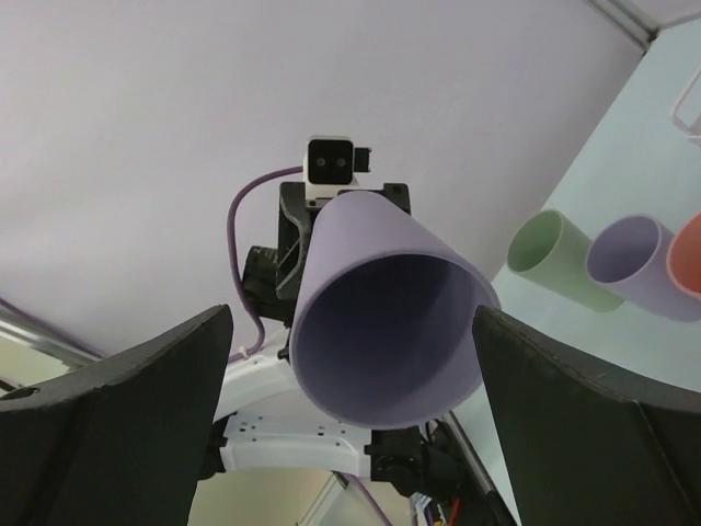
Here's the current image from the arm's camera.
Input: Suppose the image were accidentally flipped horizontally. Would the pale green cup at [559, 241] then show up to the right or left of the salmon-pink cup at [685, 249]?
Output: right
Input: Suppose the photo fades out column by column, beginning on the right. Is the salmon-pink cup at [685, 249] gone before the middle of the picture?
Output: yes
